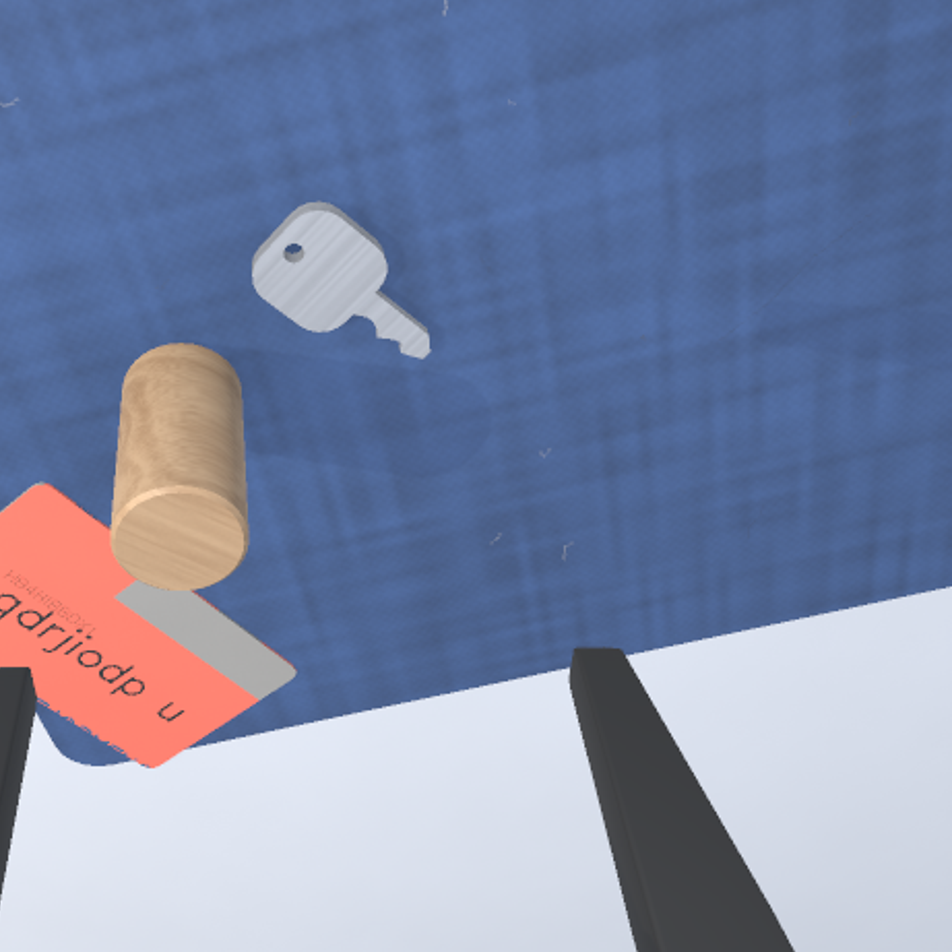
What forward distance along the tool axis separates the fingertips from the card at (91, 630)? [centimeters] Approximately 11.0 cm
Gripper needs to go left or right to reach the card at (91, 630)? Left
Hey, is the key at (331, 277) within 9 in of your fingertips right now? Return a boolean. True
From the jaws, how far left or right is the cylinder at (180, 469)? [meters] Left 0.020 m
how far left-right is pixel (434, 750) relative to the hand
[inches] Right 1.5 in
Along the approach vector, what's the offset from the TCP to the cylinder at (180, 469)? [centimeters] Approximately 6.9 cm
